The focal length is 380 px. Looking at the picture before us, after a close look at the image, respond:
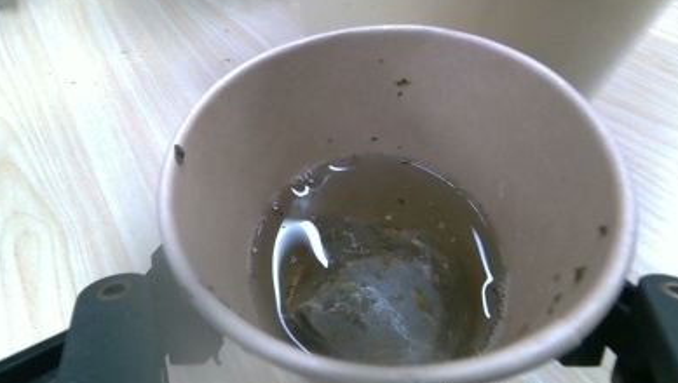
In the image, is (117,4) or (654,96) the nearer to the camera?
(654,96)

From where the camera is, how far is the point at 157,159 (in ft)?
0.617

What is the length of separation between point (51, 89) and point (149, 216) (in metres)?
0.124

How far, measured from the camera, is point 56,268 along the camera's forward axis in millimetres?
153

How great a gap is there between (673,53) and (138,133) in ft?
1.075

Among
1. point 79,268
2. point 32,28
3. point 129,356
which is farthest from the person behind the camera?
point 32,28

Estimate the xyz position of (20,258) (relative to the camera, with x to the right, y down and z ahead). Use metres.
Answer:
(-0.134, 0.028, 0.156)

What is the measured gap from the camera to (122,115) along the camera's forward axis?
20.7 cm

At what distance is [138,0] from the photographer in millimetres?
282

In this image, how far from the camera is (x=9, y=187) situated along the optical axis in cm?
17.8

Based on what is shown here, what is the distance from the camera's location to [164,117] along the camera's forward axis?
0.675 feet

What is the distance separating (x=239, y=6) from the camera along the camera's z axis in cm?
27.6

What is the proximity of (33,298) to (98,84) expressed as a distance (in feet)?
0.440

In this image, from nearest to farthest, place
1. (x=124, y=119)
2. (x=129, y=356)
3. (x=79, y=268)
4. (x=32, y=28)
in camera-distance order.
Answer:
(x=129, y=356) < (x=79, y=268) < (x=124, y=119) < (x=32, y=28)

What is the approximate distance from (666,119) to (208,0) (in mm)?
306

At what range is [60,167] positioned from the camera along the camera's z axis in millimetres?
185

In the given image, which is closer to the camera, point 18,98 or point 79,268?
point 79,268

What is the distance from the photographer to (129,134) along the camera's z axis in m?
0.198

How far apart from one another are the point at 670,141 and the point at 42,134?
0.330 metres

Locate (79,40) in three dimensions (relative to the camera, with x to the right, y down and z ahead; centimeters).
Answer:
(-17.6, -10.2, 25.1)

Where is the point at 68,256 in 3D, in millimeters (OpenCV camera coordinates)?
(-113, 27, 156)

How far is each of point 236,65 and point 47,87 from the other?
0.112 m

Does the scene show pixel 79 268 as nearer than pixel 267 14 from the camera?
Yes
